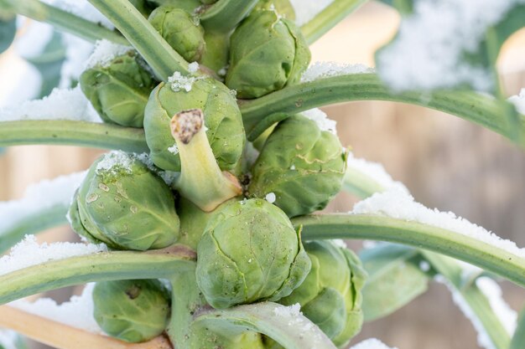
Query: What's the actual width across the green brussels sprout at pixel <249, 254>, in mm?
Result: My estimate is 34 mm.
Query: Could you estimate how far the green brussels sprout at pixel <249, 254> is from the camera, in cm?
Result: Approximately 34.2 cm.
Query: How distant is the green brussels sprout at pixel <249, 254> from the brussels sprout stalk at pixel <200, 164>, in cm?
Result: Approximately 3.3 cm.
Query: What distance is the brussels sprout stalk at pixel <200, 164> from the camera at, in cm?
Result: That's 35.1 cm.
